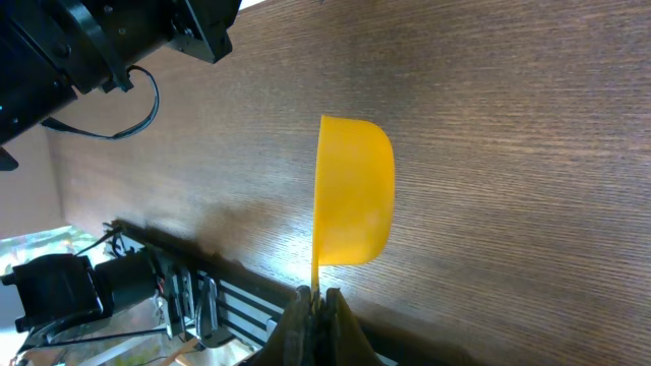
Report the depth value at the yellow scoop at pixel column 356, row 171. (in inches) 3.9 in
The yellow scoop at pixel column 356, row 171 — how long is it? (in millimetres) 46 mm
